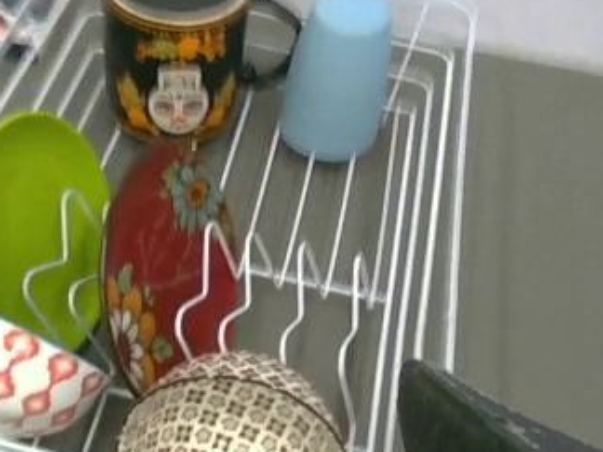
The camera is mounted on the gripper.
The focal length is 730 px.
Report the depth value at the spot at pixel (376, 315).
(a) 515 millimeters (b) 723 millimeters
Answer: (a)
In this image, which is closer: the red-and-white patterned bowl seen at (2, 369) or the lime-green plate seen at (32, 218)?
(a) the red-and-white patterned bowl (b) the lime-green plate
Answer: (a)
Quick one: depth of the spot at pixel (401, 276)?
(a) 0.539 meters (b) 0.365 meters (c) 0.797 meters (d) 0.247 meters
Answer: (a)
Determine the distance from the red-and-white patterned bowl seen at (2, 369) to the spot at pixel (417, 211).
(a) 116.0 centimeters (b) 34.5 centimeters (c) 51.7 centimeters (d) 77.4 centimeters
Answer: (b)
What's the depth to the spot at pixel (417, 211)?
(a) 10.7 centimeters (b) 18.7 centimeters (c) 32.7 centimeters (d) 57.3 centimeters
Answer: (d)
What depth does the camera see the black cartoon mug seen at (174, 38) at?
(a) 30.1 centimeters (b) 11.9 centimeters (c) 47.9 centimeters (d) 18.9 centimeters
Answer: (c)
